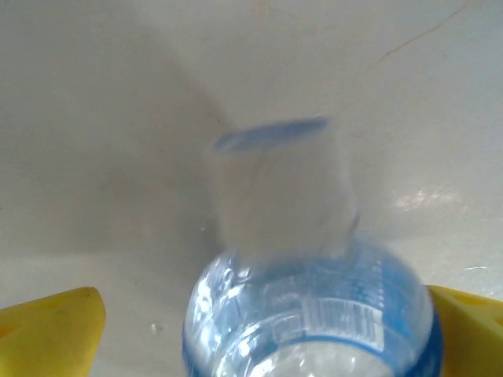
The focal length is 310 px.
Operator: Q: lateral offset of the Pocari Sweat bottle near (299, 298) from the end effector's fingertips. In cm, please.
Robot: 1.5 cm to the right.
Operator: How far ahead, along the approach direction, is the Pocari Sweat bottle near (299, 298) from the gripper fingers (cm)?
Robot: 1.1 cm.
